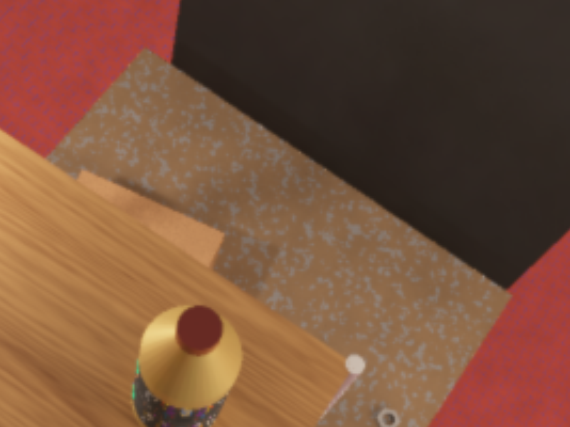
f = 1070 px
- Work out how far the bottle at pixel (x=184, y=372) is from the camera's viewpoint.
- 27.2 inches
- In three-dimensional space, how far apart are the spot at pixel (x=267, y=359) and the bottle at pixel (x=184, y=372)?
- 6.9 inches
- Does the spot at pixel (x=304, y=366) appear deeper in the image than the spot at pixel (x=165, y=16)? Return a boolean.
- false
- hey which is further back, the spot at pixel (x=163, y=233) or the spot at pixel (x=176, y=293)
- the spot at pixel (x=163, y=233)
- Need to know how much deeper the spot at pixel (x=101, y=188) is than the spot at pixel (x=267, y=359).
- 17.4 inches
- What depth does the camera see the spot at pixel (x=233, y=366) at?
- 28.1 inches
